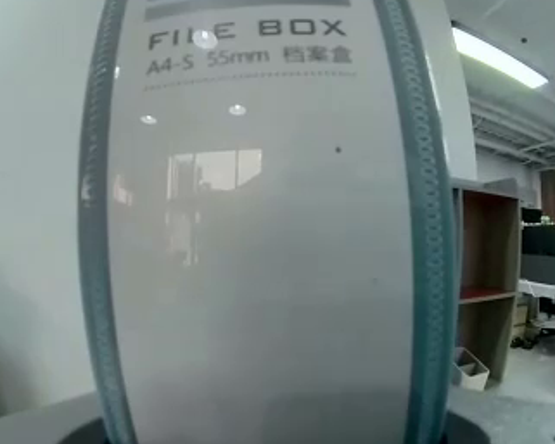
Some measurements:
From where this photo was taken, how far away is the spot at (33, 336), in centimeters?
51.5 centimeters.
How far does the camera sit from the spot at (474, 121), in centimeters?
301.9 centimeters.
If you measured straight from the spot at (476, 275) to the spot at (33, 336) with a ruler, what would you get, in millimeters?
1318 millimeters.
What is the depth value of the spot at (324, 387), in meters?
0.053 meters.
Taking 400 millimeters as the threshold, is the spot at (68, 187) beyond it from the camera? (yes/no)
Yes.
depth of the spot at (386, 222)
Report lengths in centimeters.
5.7 centimeters.
